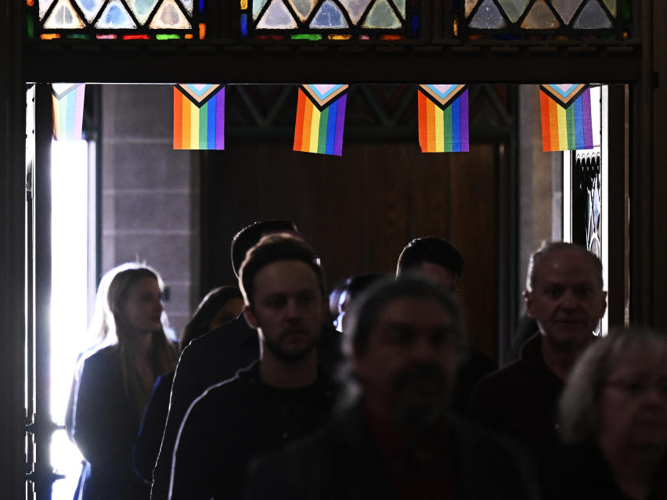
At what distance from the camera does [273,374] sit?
21.7ft

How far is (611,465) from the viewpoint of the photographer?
17.5 feet

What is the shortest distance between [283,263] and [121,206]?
11222 mm

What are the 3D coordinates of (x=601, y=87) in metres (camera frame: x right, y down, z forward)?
(1.23, -0.75, 10.41)

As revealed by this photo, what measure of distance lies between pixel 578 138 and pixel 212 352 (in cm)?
269

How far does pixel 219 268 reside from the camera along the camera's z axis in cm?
1852

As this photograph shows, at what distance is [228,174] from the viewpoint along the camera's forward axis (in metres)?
19.0

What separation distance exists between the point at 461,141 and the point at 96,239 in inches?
324

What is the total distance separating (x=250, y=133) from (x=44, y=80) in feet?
31.7

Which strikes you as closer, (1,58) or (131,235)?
(1,58)

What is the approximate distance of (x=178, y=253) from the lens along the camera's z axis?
59.0 ft

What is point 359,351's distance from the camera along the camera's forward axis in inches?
183

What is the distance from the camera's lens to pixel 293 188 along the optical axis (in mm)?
19081

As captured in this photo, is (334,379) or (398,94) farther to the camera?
(398,94)

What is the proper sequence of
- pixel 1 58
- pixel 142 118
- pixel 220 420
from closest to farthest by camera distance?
pixel 220 420, pixel 1 58, pixel 142 118

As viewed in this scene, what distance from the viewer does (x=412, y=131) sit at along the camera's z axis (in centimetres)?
1878

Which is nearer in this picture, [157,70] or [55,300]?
[157,70]

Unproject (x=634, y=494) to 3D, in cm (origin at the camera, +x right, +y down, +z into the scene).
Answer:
(71, 57, 532)

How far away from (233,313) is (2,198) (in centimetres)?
273

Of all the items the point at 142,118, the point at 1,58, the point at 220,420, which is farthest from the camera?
the point at 142,118

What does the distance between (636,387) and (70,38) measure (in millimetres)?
4401

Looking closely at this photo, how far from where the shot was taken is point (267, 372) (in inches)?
262

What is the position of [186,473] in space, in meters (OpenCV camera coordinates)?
(-0.42, 0.63, 6.46)
